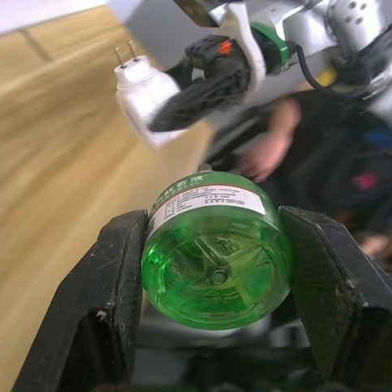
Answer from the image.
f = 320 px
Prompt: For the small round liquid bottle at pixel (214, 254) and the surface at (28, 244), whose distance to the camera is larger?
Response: The surface at (28, 244).

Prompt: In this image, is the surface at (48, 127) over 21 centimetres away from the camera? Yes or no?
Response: Yes.

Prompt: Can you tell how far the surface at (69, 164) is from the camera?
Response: Around 35.5 centimetres.

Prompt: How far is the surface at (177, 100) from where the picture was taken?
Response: Around 24.0 centimetres.

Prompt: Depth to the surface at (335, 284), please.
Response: Around 6.5 centimetres.

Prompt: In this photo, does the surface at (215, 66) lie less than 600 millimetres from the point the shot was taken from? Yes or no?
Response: Yes.

